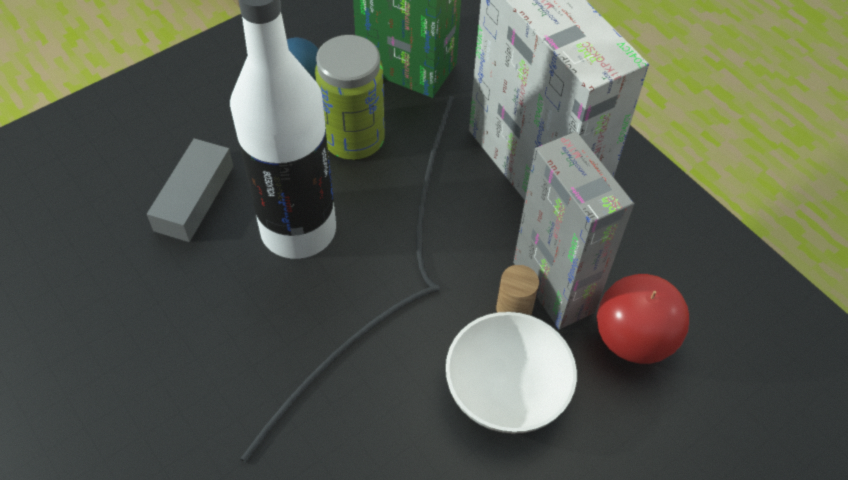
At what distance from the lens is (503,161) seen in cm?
93.5

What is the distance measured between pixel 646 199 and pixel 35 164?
2.092ft

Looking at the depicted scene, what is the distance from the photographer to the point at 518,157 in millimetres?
900

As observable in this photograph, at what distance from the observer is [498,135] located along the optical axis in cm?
91.9

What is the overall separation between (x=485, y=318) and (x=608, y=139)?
0.195m

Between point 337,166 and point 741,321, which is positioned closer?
point 741,321

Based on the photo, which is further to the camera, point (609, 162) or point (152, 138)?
point (152, 138)

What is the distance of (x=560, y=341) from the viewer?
31.66 inches

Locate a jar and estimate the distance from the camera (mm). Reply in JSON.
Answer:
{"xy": [351, 95], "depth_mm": 868}

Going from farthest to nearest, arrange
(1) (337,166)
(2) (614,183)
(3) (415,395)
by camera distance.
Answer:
(1) (337,166), (3) (415,395), (2) (614,183)

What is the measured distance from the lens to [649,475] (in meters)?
0.771

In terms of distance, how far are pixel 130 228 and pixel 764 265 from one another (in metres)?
0.631

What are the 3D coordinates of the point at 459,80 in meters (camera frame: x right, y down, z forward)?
(0.040, -0.181, 1.022)

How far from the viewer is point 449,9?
3.071 ft

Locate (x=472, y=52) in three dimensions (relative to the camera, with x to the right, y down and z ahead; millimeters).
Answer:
(56, -217, 1047)

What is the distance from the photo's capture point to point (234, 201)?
3.027 feet

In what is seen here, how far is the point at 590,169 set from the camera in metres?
0.729

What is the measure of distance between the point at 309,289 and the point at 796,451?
1.516 feet
